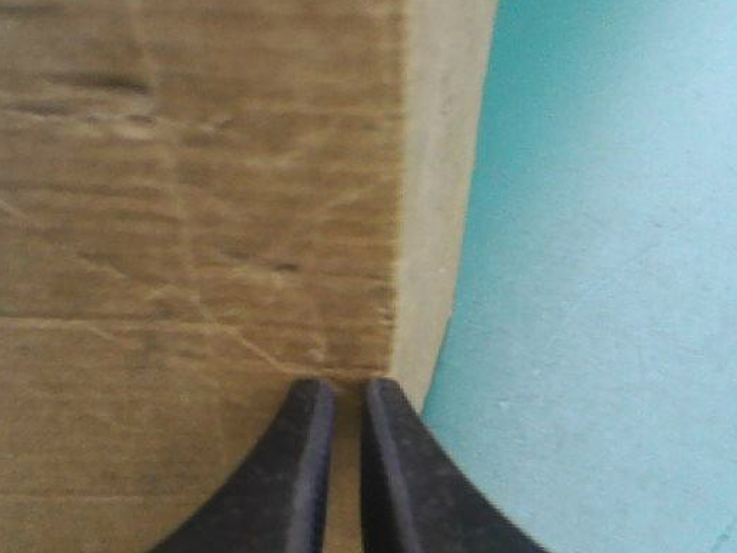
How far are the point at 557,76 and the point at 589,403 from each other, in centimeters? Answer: 14.8
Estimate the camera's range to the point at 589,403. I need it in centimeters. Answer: 23.4
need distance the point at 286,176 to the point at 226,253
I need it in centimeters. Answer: 1.6
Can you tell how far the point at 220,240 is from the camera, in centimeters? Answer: 10.4
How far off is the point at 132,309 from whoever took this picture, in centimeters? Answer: 11.1
